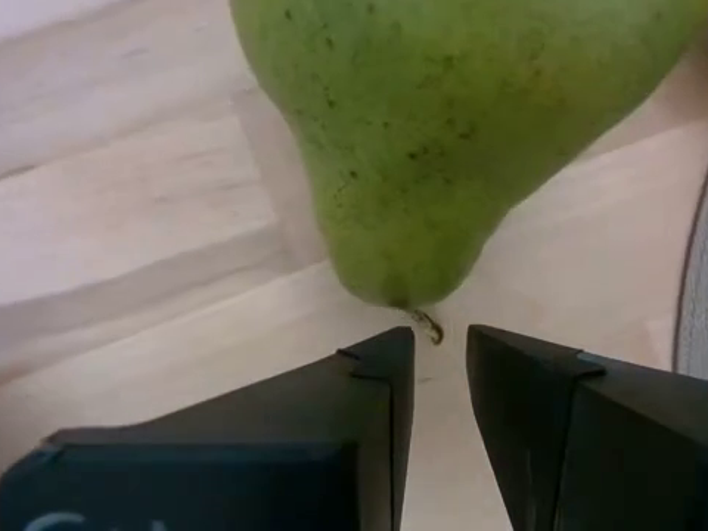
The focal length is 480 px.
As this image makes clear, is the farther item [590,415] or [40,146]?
[40,146]

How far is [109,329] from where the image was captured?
0.118m

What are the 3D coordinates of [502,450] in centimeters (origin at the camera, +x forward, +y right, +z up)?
(8.5, 2.7, -3.4)

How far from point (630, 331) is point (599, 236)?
26 millimetres

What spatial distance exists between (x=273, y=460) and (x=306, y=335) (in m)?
0.084

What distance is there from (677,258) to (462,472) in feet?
0.263

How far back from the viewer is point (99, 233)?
11.7 cm

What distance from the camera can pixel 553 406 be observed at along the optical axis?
65 millimetres

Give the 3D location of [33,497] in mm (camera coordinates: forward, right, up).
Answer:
(39, -25, -18)

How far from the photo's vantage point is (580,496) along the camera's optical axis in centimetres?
5.8

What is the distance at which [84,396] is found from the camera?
119 millimetres

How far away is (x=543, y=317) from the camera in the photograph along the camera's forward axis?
0.394 feet

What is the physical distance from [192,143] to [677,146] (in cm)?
12.3

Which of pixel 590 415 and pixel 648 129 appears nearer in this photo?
pixel 590 415

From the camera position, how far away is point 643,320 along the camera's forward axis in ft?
0.393

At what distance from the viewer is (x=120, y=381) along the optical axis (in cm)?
11.9

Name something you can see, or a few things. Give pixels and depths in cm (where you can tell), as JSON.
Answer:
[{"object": "stem", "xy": [429, 320], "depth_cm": 12.1}, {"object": "green pear", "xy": [462, 120]}]
